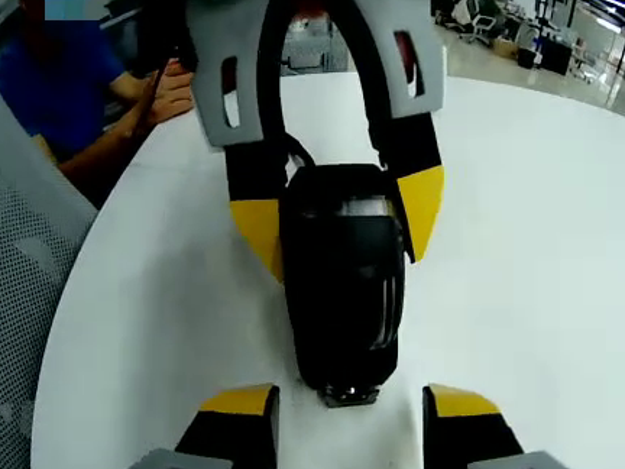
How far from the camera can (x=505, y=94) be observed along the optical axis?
1.298ft

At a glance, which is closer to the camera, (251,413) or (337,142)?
(251,413)

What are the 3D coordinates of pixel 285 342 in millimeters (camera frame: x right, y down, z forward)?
(-15, 58, 158)

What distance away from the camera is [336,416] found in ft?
0.424

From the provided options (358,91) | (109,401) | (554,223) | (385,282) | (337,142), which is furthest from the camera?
(358,91)

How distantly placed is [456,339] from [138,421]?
7.28 inches

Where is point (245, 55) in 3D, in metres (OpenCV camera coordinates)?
(-0.026, -0.066, 0.097)

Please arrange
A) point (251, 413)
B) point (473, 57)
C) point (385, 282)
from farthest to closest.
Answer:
point (473, 57) > point (385, 282) > point (251, 413)

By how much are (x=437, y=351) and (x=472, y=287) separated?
50 mm

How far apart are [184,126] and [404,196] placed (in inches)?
12.82

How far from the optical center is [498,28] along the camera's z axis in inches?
125.33

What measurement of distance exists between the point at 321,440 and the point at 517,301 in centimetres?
14.2

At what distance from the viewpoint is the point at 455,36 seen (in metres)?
3.702

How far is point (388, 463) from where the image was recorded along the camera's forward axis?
110mm

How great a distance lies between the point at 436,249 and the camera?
0.192 meters

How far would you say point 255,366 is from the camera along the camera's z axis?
0.149 metres

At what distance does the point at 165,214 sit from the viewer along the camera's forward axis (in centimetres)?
23.6

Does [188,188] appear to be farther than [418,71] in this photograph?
Yes

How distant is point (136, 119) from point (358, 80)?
0.319m

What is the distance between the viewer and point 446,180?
24.1 centimetres

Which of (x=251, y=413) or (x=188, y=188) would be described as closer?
(x=251, y=413)

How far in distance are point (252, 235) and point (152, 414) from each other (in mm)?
116

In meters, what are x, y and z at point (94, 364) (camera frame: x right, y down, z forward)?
(-0.144, 0.081, 0.149)
